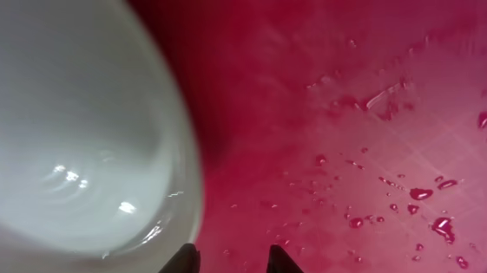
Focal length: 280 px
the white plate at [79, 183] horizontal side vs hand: left
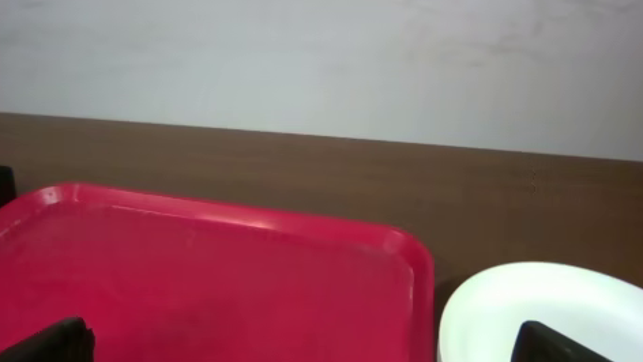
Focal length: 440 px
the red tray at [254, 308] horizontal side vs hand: left
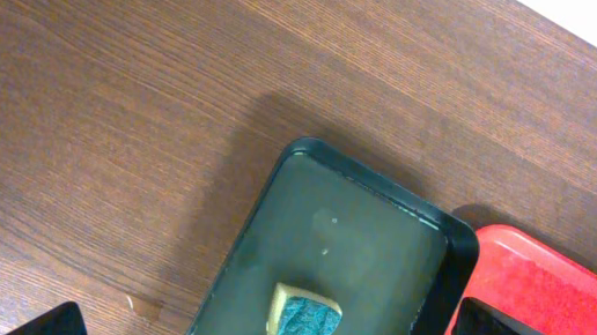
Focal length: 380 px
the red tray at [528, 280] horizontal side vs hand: right
